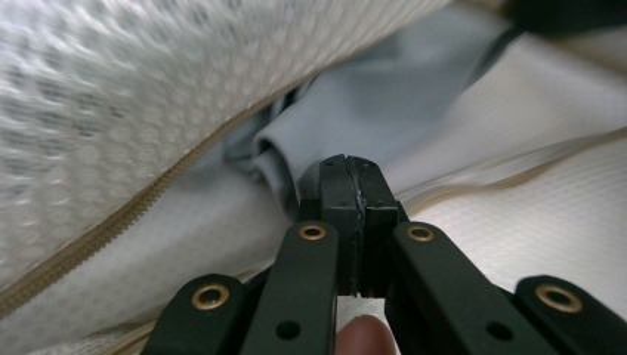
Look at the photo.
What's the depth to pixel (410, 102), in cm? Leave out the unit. 13.9
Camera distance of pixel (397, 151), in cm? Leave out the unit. 13.3
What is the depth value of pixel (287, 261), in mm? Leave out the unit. 64
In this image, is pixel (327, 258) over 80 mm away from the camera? Nope.
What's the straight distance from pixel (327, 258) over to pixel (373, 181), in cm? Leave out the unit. 3.5
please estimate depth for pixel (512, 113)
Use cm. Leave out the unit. 16.8
